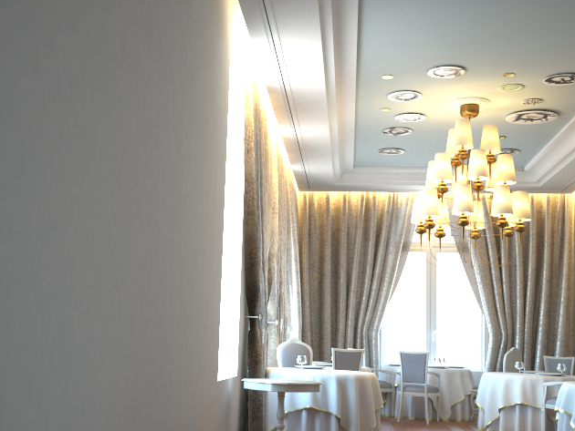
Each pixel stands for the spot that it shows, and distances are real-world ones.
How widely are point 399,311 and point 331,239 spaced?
22.8ft

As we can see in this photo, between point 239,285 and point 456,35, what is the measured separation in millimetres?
3499

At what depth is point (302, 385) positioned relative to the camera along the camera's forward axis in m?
8.04

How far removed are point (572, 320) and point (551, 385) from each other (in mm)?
4271

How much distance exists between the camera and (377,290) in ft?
49.8

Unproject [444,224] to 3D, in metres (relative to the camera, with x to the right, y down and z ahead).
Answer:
(2.05, 0.12, 10.90)

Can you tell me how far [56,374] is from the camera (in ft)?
10.8

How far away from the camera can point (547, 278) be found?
49.3 feet

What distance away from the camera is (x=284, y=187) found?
500 inches

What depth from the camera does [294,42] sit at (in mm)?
7965

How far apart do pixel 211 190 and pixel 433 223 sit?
3.97m

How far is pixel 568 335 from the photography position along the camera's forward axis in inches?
584

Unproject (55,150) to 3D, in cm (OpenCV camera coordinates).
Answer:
(-95, -27, 327)

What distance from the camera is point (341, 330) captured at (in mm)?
15106

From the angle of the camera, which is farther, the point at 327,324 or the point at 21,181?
the point at 327,324

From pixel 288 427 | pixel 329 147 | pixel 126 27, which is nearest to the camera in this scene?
pixel 126 27

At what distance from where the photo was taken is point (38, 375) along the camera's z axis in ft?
10.2

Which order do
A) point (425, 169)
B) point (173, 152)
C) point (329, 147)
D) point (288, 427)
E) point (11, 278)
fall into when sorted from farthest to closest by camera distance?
point (425, 169) > point (329, 147) > point (288, 427) > point (173, 152) > point (11, 278)

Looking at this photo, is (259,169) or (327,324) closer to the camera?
(259,169)

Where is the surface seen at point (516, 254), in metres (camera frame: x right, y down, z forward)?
(4.15, 0.72, 15.17)

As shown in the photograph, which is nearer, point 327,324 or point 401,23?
point 401,23

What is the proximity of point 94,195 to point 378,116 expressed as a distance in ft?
26.3

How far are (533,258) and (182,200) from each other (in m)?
10.7
